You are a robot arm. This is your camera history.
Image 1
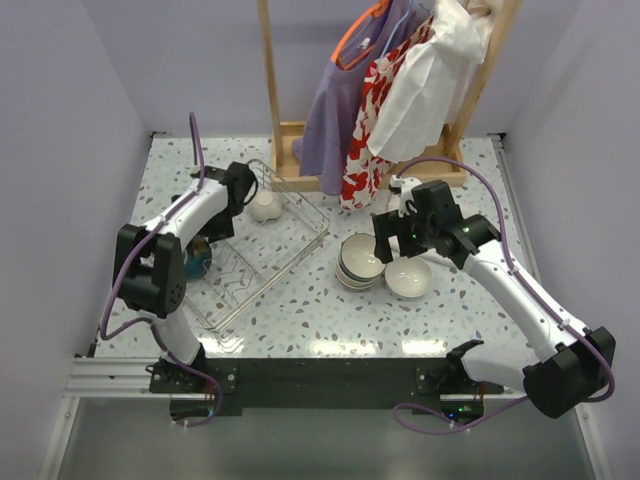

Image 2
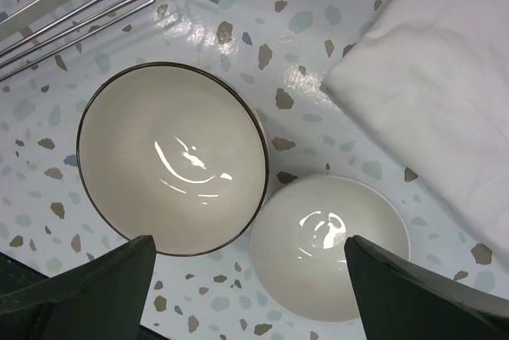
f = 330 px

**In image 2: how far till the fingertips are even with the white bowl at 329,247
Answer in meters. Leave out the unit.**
0.085

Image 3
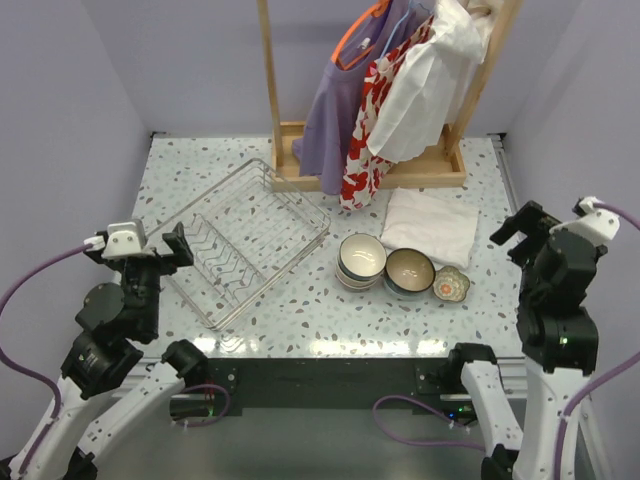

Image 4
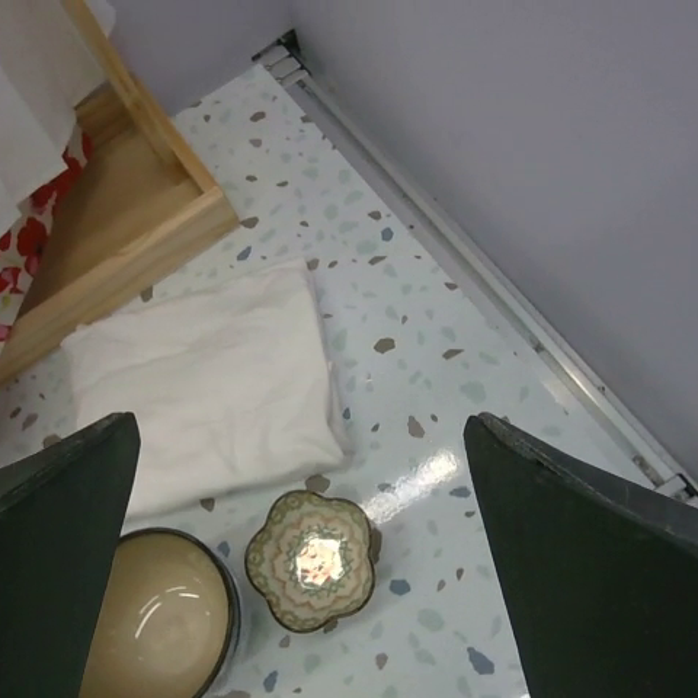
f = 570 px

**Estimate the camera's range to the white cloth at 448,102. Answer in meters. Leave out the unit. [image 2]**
0.251

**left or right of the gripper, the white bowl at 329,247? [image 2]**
right

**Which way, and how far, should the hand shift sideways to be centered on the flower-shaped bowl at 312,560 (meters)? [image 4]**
0.007 right

